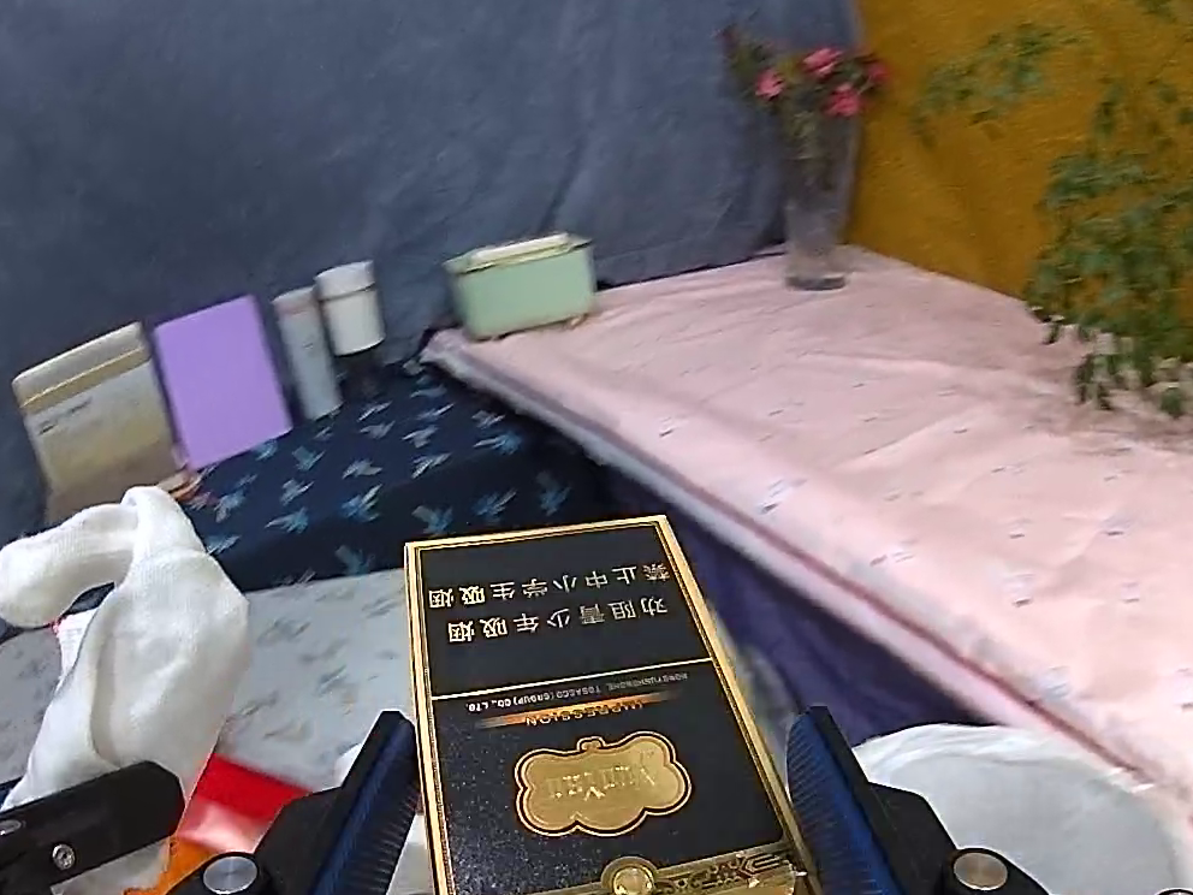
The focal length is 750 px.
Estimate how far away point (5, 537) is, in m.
0.812
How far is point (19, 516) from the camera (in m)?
0.823
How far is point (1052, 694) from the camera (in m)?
0.340
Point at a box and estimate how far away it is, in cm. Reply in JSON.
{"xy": [603, 769], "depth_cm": 10.9}
